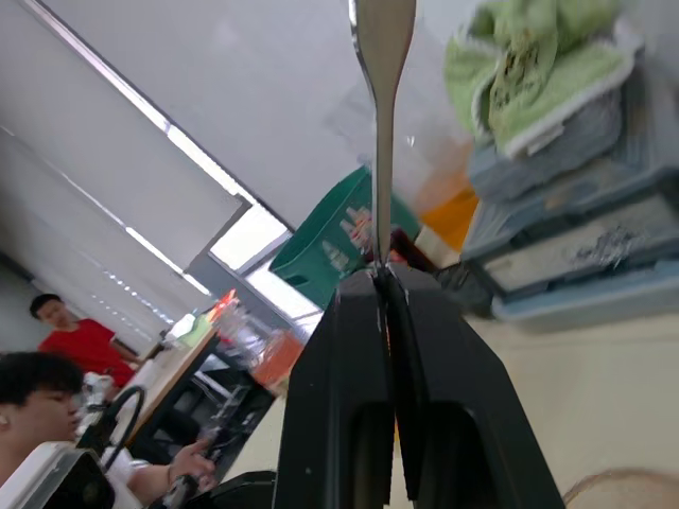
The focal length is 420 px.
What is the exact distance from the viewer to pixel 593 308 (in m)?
0.304

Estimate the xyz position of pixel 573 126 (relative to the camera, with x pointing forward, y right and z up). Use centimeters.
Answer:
(29.3, 16.7, 8.9)

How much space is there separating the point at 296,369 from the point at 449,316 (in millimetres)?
28

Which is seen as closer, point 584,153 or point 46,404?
point 584,153

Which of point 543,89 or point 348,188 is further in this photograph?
point 348,188

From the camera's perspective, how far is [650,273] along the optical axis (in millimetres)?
277

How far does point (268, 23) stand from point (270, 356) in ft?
2.619

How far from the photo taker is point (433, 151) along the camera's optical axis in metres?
0.480

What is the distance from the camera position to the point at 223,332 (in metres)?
0.448

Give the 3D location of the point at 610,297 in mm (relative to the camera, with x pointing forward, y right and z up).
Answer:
(291, 192, -32)

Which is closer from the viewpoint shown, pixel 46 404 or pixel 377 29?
pixel 377 29

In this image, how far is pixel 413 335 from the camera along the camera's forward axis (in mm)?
68

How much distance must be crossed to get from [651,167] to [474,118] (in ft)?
0.445

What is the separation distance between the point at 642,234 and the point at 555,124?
3.71 inches

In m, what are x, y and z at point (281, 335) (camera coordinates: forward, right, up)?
(0.462, -0.063, -0.093)

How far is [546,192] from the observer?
324mm

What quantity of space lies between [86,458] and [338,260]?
420 millimetres

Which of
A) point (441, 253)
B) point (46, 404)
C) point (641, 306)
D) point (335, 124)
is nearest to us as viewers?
point (641, 306)

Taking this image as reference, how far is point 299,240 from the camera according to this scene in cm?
77.7

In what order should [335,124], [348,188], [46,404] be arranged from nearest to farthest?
1. [335,124]
2. [348,188]
3. [46,404]

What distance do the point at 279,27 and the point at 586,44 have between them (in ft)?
2.528

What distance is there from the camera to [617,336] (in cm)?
30.1

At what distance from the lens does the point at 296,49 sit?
949 mm
